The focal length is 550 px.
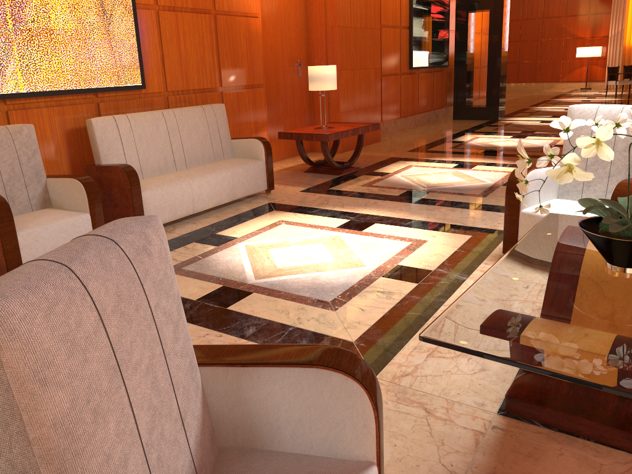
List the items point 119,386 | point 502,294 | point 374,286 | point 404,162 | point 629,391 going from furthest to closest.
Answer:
point 404,162
point 374,286
point 502,294
point 629,391
point 119,386

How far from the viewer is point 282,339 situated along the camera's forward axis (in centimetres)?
265

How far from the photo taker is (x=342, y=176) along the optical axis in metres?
6.47

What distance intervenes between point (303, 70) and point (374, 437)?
718 centimetres

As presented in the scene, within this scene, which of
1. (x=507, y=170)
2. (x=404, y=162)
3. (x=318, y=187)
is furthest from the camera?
(x=404, y=162)

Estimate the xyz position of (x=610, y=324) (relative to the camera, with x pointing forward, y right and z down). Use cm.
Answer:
(163, 88, 33)

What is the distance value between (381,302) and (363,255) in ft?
2.51

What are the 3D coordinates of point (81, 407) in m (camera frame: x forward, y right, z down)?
(0.89, -0.38, 0.31)

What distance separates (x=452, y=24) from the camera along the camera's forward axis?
11.8 m

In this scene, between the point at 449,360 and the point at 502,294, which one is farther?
the point at 449,360

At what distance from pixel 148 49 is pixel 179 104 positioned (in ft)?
2.05

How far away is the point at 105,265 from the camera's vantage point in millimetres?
1024

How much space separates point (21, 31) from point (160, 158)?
4.76ft

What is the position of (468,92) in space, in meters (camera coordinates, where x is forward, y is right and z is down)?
(11.84, 3.29, -2.65)

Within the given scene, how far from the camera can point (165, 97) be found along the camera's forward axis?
5413 mm

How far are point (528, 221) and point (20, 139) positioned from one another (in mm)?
3421

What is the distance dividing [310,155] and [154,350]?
704 centimetres

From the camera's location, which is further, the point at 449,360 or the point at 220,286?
the point at 220,286

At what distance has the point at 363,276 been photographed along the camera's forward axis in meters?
3.39

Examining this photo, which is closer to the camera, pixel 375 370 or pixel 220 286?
pixel 375 370

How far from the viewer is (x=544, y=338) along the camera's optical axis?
157cm

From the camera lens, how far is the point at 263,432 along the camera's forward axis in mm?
1345

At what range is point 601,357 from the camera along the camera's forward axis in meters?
1.46
